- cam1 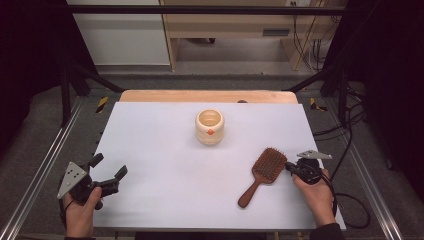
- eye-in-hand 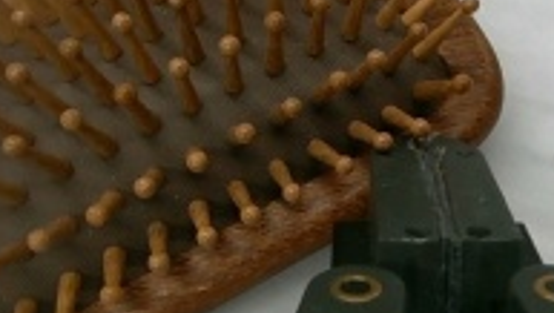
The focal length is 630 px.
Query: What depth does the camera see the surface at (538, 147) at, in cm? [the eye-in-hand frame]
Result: 12.1 cm.
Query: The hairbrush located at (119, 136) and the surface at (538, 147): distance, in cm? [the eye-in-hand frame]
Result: 8.0 cm.
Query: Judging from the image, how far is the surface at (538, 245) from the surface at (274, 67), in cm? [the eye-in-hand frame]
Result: 5.9 cm.
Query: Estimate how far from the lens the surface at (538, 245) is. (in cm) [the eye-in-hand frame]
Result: 11.2 cm.
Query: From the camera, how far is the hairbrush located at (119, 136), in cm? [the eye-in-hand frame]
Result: 10.5 cm.
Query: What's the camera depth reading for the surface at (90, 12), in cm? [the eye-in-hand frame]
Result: 10.9 cm.
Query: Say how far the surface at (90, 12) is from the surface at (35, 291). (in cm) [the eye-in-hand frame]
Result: 4.5 cm.
